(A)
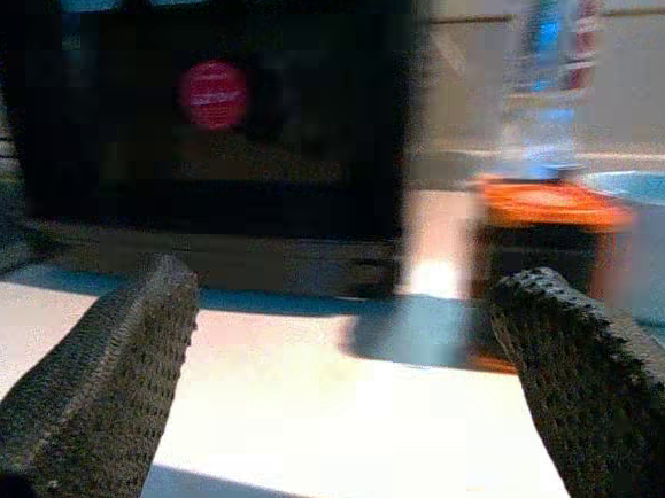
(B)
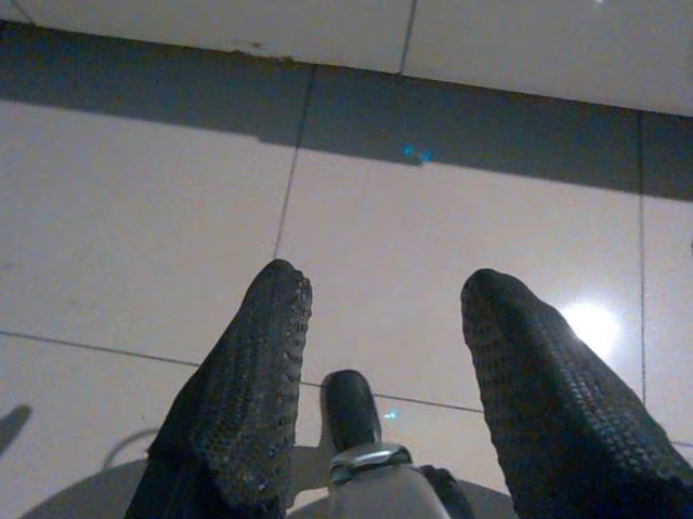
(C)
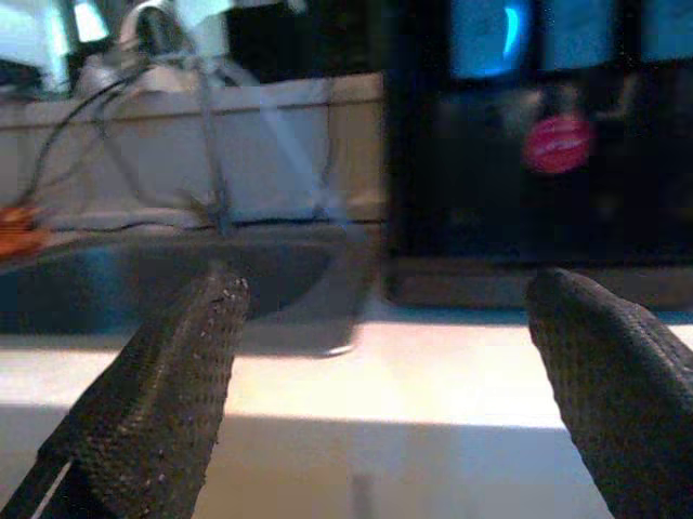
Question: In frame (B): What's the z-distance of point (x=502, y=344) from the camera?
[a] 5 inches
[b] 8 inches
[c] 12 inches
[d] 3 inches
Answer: d

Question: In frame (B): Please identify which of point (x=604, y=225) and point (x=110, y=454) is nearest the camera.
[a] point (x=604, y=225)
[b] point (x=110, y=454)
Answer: b

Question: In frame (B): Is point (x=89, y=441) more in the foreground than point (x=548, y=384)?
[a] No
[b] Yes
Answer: a

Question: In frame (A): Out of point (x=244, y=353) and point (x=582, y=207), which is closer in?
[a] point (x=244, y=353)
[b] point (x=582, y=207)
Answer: b

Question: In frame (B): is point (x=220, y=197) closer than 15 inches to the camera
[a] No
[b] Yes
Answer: a

